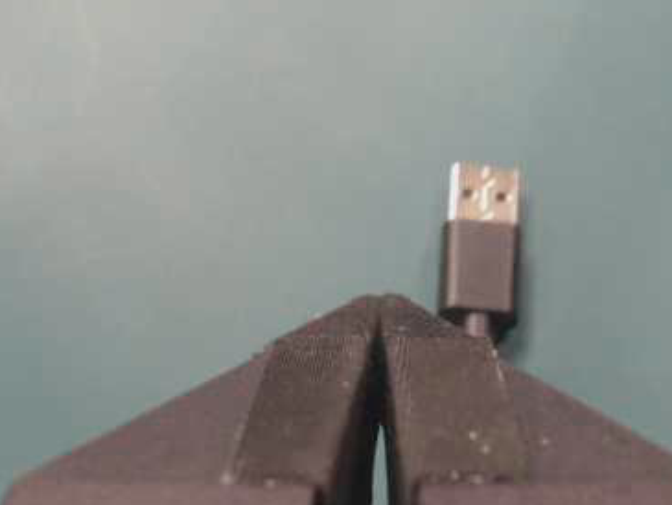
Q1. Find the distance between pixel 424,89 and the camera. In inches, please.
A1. Approximately 8.4 in.

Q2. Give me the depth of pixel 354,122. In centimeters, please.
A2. 21.1 cm, roughly.

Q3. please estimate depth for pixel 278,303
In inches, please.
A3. That's 7.6 in.

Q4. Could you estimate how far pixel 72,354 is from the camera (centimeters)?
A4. 18.9 cm or so.

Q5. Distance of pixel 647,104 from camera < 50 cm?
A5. yes

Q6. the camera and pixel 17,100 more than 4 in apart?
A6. yes

